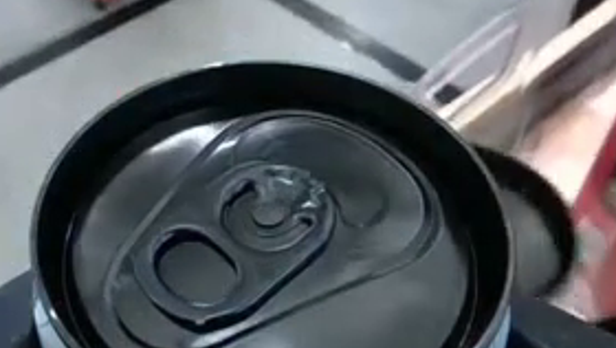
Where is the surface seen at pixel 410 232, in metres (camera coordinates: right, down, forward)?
(0.012, 0.007, 0.089)

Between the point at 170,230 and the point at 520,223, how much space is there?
0.382 ft

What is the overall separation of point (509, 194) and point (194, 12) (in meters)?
1.89

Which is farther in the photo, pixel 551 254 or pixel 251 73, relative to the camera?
pixel 551 254

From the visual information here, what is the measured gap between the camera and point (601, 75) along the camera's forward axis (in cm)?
47.4

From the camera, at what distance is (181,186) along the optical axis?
0.09 metres

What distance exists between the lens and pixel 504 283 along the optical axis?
0.08 m

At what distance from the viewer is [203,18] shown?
1.95 meters

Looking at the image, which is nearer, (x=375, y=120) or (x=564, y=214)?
(x=375, y=120)

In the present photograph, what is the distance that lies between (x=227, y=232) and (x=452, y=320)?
1.08 inches

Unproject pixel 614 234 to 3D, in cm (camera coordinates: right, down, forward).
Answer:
(11.8, 2.4, 30.0)

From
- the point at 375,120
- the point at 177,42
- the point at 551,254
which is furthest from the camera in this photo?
the point at 177,42

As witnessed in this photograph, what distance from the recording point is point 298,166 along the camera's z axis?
0.306 feet

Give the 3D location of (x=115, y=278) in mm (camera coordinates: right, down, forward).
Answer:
(-23, 12, 83)

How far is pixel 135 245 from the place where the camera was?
3.35 inches

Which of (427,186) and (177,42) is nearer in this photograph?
(427,186)

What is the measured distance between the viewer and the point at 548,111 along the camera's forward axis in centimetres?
44.9

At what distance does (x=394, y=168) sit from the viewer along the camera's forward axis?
95 millimetres

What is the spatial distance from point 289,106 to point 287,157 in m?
0.01

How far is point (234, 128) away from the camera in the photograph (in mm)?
96

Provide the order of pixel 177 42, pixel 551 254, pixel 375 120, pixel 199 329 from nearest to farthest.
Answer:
1. pixel 199 329
2. pixel 375 120
3. pixel 551 254
4. pixel 177 42
